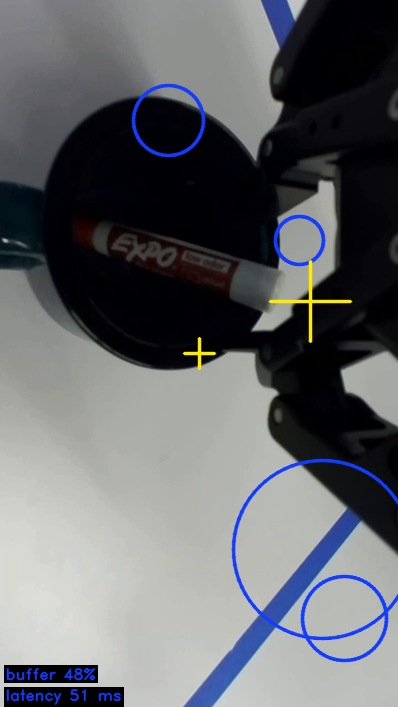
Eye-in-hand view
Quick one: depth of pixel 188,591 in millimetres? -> approximately 285mm
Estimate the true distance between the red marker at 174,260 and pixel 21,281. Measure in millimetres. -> approximately 95mm
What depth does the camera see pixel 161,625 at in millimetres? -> approximately 276mm
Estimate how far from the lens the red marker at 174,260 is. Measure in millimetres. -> approximately 175mm
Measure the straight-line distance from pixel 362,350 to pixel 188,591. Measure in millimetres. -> approximately 247mm
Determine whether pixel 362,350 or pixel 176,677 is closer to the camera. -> pixel 362,350
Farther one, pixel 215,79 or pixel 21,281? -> pixel 215,79
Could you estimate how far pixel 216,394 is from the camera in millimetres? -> approximately 284mm
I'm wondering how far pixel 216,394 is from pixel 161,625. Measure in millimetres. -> approximately 161mm
